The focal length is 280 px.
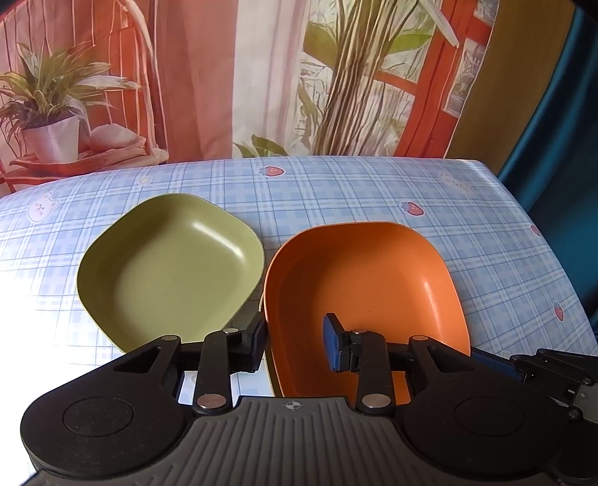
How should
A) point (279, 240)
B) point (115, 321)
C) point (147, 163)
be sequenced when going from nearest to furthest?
point (115, 321) → point (279, 240) → point (147, 163)

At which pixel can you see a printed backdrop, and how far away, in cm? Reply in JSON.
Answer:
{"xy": [187, 74], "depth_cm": 30.1}

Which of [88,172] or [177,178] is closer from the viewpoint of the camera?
[177,178]

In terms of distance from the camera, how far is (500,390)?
0.052m

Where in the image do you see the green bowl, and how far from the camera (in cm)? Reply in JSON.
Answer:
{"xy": [172, 268], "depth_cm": 20.7}

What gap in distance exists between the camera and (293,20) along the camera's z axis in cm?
26.2

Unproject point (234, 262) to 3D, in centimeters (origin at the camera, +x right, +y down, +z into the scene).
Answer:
(-4.6, 1.1, 21.6)

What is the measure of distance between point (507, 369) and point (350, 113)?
389 mm

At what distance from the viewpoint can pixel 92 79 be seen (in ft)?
0.834

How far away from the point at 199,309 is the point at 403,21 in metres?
0.412

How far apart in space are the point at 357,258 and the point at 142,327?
6.50 inches

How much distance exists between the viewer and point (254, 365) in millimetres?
97

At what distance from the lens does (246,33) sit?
0.269 metres

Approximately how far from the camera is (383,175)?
347 millimetres

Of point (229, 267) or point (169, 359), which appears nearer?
point (169, 359)

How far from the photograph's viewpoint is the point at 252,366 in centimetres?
9.5

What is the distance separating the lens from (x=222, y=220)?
0.753ft

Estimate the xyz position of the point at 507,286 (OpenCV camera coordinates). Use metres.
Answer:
(0.240, 0.042, 0.244)

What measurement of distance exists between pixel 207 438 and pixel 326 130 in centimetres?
43.4
